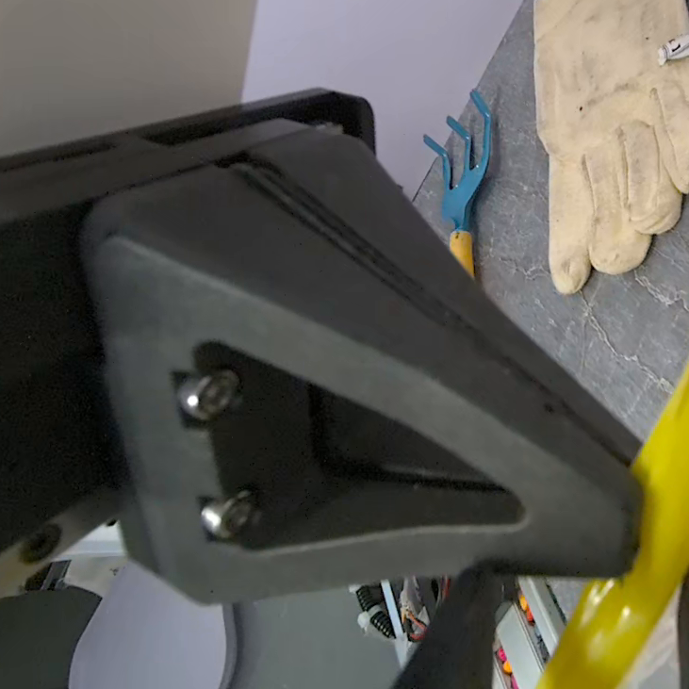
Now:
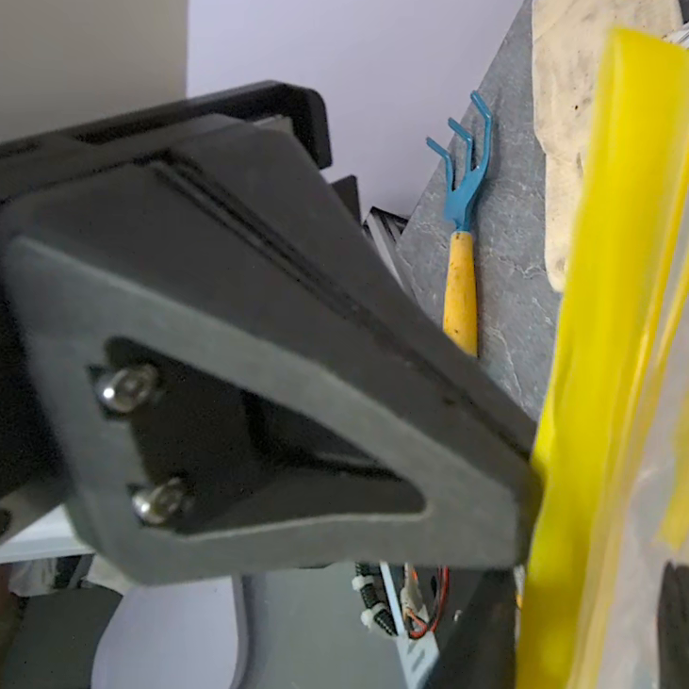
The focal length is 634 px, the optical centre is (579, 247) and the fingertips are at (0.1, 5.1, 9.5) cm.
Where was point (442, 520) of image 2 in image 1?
[542, 531]
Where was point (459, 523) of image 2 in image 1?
[561, 534]
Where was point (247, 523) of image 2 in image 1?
[322, 537]
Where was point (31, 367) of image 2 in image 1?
[109, 372]
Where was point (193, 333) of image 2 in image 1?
[293, 337]
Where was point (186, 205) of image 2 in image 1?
[274, 208]
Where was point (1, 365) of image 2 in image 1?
[76, 370]
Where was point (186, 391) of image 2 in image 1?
[261, 399]
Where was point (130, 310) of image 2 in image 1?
[227, 313]
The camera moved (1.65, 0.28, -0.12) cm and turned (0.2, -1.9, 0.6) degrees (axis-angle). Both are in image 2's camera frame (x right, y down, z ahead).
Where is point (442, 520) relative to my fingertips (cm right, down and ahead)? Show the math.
Same point in image 1: (542, 531)
Lens distortion: small
With the camera's turn undone = (542, 531) rotated by (-0.2, 1.9, -0.6) degrees = (566, 534)
Shift in x = 566 - 442 = 124 px
Pixels from centre = 566 - 579 = -13 px
Depth = (focal length * move right - pixels from centre * move ahead) / shift = (634 * 1.65 - (-13) * (-0.12)) / 124 = (1046.1 - 1.56) / 124 = 1044.54 / 124 = 8.4 cm
Right of the camera ≈ -1.8 cm
Down from the camera ≈ 3.4 cm
Offset = (right, down, depth) - fingertips = (-1.8, 3.4, 8.4) - (0.1, 5.1, 9.5) = (-1.9, -1.7, -1.1) cm
Between the fingers? no
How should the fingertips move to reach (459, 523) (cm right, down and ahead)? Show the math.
Same point in image 1: (561, 534)
Lens distortion: small
With the camera's turn undone = (561, 534) rotated by (-0.2, 1.9, -0.6) degrees = (585, 537)
Shift in x = 585 - 459 = 126 px
Pixels from centre = 585 - 579 = 6 px
Depth = (focal length * move right - pixels from centre * move ahead) / shift = (634 * 1.65 - 6 * (-0.12)) / 126 = (1046.1 - (-0.72)) / 126 = 1046.82 / 126 = 8.3 cm
Right of the camera ≈ -1.6 cm
Down from the camera ≈ 3.4 cm
Offset = (right, down, depth) - fingertips = (-1.6, 3.4, 8.3) - (0.1, 5.1, 9.5) = (-1.7, -1.7, -1.2) cm
Between the fingers? no
